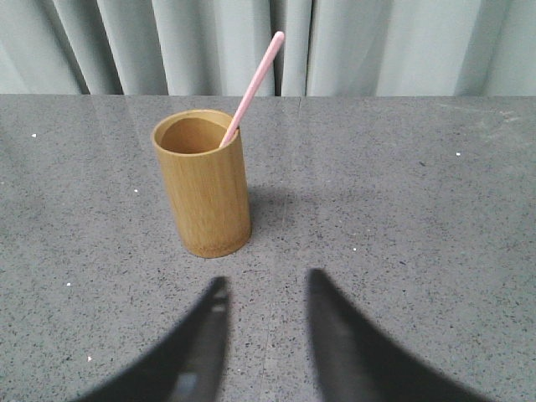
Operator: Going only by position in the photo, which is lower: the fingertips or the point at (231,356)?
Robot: The point at (231,356) is lower in the photo.
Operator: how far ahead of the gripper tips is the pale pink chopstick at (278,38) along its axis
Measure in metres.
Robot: 0.235 metres more.
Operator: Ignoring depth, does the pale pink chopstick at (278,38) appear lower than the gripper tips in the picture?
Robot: No.
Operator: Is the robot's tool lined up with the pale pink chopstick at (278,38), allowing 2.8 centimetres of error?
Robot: no
